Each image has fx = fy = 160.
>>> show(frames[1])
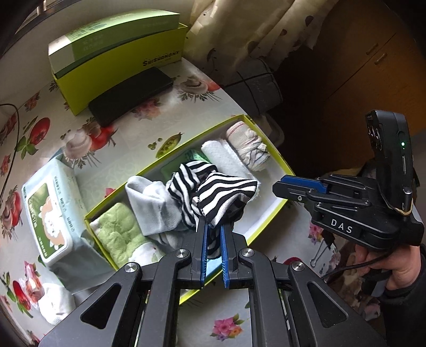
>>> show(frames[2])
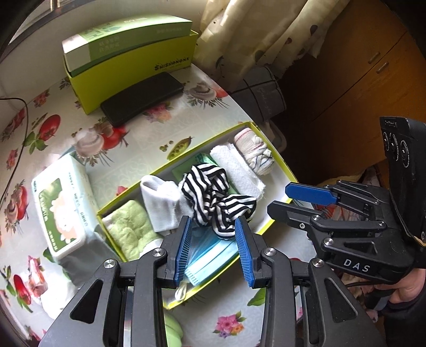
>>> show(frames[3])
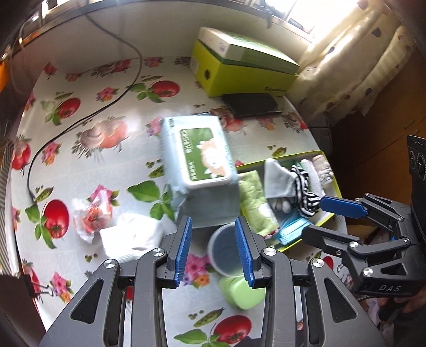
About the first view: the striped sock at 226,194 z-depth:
112mm
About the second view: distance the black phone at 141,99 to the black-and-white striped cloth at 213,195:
223mm
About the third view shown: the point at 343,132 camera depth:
696mm
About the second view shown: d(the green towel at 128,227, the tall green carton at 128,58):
274mm
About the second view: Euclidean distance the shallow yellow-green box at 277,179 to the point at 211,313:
259mm
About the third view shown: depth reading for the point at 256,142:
334mm
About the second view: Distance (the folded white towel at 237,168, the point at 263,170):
46mm
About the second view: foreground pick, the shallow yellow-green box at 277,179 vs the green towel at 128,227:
the green towel
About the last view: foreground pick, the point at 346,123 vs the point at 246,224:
the point at 246,224
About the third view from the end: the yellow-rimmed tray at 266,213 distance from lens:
245mm
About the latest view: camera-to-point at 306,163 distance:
312mm
